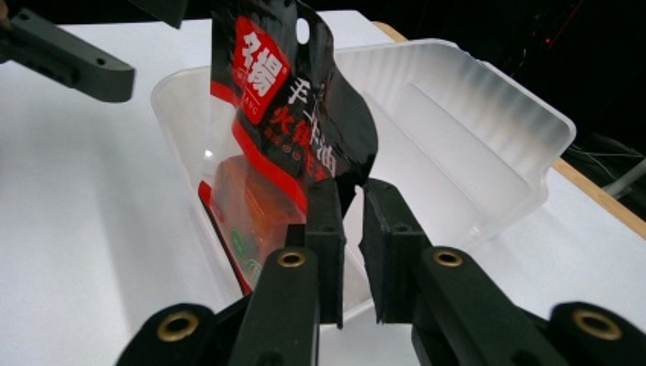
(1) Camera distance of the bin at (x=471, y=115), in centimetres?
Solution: 27.0 centimetres
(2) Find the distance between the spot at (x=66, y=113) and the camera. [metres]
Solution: 0.265 metres
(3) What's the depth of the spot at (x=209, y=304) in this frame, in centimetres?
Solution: 19.1 centimetres
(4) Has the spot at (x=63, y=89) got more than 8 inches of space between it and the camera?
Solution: yes
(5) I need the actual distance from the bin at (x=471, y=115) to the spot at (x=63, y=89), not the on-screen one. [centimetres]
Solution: 34.5 centimetres
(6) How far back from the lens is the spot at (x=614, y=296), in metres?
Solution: 0.247 metres
